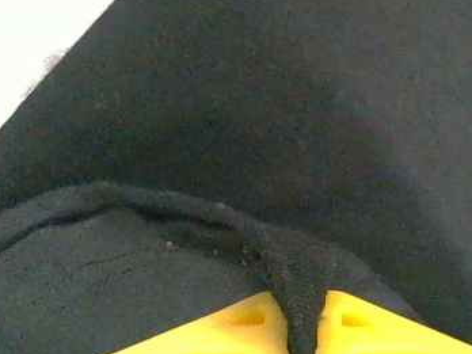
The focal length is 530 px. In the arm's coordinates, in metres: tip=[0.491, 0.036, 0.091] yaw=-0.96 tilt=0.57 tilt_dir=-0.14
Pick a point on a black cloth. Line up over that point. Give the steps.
Black cloth: at (425, 44)
Going straight down, the gripper lands at: (216, 241)
Gap right in the image ≈ 0.075 m
Gap up in the image ≈ 0.058 m
Image right, in the arm's axes = (cos(yaw), sin(yaw)) = (cos(-0.96), sin(-0.96)) = (0.574, -0.819)
Image up, in the arm's axes = (-sin(yaw), cos(yaw)) = (0.819, 0.574)
Move = gap right × image right + gap up × image up = 0.075 × (0.574, -0.819) + 0.058 × (0.819, 0.574) = (0.091, -0.028) m
New position = tip + move = (0.491, 0.036) + (0.091, -0.028) = (0.582, 0.008) m
Length of the move = √(0.091² + (-0.028)²) = 0.095 m
Already lined up (within 0.02 m)? 0.095 ≥ 0.02, so no
